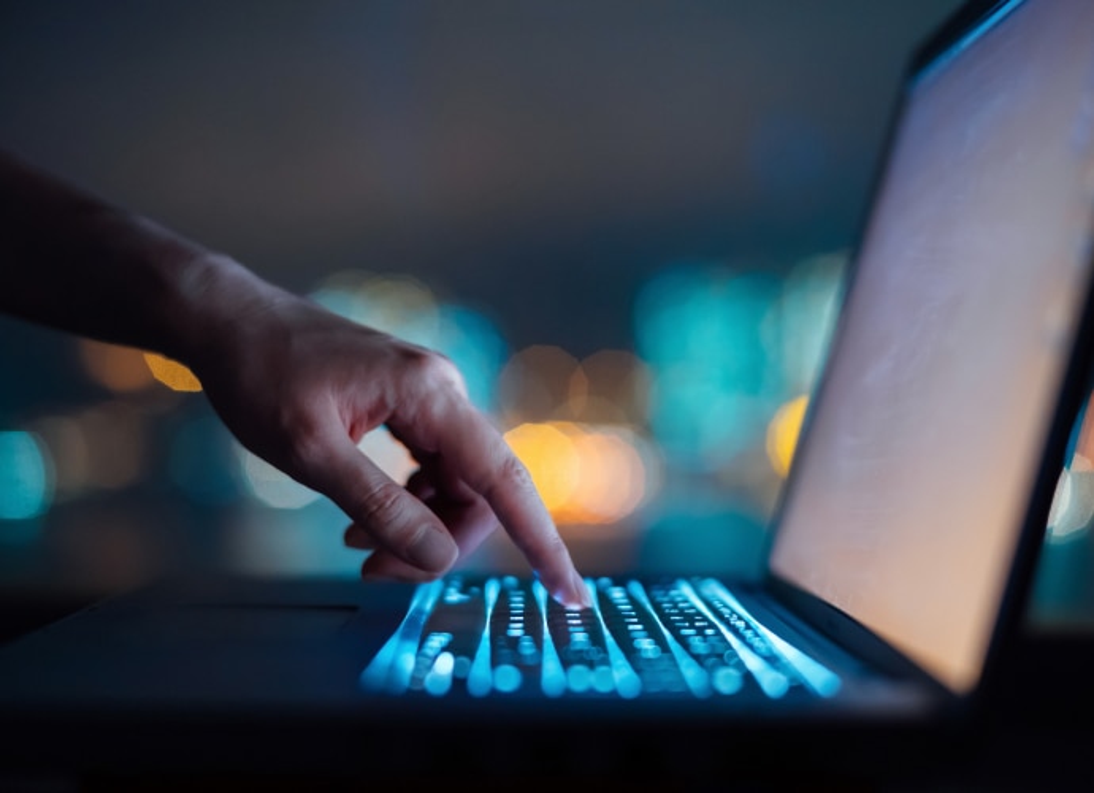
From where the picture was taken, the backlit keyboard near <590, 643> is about 39.0 cm away.
